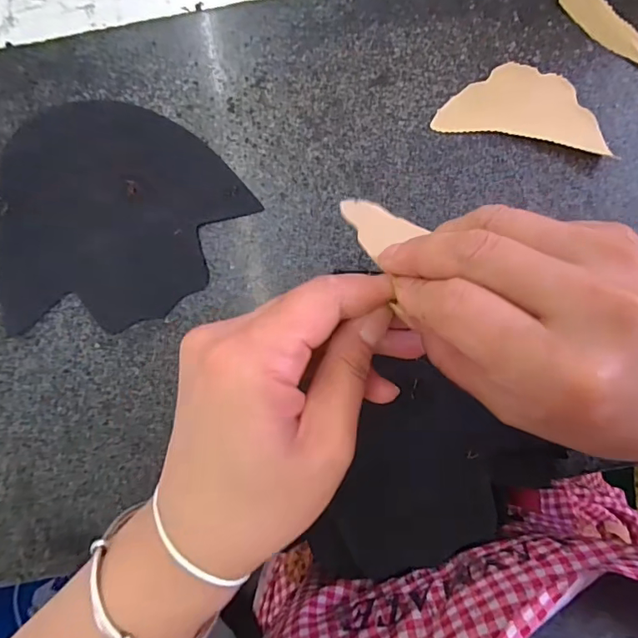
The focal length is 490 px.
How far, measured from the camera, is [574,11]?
336mm

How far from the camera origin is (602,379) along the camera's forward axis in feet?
0.428

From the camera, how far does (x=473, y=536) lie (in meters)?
0.275

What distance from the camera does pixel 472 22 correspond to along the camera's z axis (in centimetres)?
34.6

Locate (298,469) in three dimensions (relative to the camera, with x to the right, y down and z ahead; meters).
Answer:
(-0.006, 0.052, 0.174)

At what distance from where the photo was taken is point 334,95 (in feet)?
1.166

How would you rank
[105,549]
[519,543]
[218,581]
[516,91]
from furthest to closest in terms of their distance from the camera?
[516,91], [519,543], [105,549], [218,581]

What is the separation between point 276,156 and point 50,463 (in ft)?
0.876

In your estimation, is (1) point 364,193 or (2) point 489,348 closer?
(2) point 489,348

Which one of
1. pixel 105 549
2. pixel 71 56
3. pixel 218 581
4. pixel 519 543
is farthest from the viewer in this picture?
pixel 71 56

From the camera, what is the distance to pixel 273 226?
1.173 feet

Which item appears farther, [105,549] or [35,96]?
[35,96]

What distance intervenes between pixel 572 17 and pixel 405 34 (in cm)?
12.9

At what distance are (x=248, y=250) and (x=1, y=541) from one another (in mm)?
258

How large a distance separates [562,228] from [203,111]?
295mm

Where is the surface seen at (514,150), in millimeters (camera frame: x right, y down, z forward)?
(147, -127, 342)

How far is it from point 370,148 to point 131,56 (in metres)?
0.193

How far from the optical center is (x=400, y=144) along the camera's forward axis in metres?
0.350

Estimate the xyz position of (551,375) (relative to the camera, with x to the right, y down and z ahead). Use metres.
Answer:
(0.068, 0.016, 0.135)

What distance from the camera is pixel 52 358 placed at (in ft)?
1.210

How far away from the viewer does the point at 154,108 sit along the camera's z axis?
1.201 ft

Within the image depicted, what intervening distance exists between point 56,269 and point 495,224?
12.52 inches

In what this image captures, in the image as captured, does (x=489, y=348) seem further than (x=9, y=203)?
No
